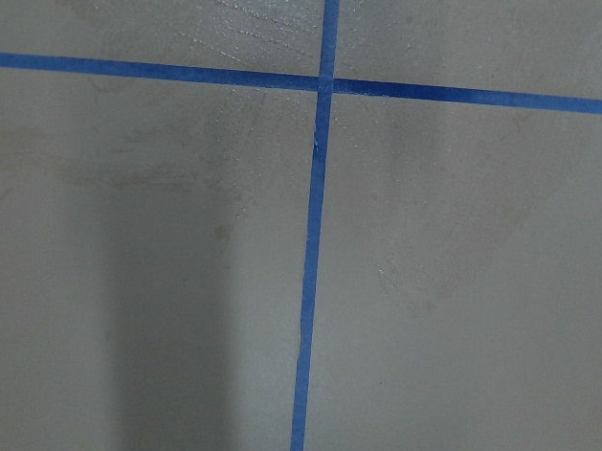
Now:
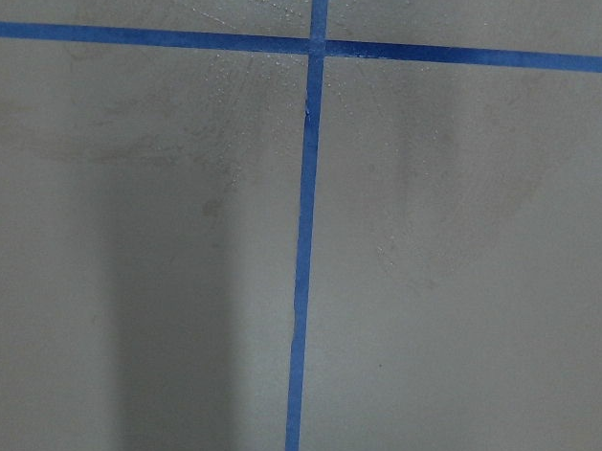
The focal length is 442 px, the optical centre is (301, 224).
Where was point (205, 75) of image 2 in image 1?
[221, 108]
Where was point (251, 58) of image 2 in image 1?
[264, 94]
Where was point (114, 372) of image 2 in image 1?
[126, 388]
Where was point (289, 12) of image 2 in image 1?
[300, 53]
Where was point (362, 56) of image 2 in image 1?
[366, 94]
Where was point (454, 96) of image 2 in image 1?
[450, 131]
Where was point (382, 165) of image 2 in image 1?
[384, 193]
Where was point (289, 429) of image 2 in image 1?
[293, 443]
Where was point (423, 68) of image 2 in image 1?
[423, 106]
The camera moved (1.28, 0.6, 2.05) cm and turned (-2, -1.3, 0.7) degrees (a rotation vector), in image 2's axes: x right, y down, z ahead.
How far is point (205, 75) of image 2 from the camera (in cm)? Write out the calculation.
Match in image 1: (221, 108)
Lens distortion: small
With the camera's turn undone = (221, 108) rotated by (2, 1.3, -0.7) degrees = (229, 93)
Parallax in x = 229 - 205 = 24 px
Pixels from centre = 229 - 301 = -72 px
Depth = (focal length * move right - pixels from centre * move ahead) / parallax = (442 * 1.28 - (-72) * 2.05) / 24 = (565.76 - (-147.6)) / 24 = 713.36 / 24 = 29.7 cm
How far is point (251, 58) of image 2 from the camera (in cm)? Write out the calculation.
Match in image 1: (264, 94)
Lens distortion: small
With the camera's turn undone = (264, 94) rotated by (2, 1.3, -0.7) degrees = (272, 78)
Parallax in x = 272 - 251 = 21 px
Pixels from centre = 272 - 301 = -29 px
Depth = (focal length * move right - pixels from centre * move ahead) / parallax = (442 * 1.28 - (-29) * 2.05) / 21 = (565.76 - (-59.45)) / 21 = 625.21 / 21 = 29.8 cm
